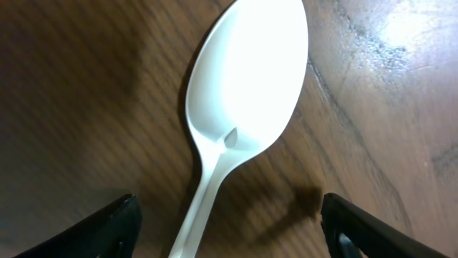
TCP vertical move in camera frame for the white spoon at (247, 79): Up.
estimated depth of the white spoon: 8 centimeters.
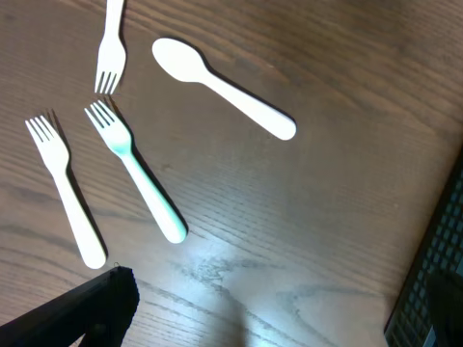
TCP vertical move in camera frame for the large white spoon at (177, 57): Up.
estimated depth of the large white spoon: 31 centimeters.
